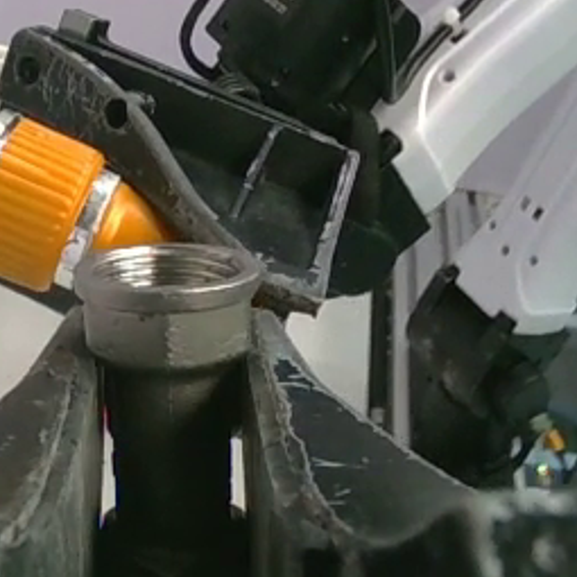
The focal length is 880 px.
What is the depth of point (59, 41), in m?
0.24
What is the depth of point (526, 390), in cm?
52.5
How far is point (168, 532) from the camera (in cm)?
12.3
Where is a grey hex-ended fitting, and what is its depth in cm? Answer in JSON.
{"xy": [166, 306], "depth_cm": 11.6}
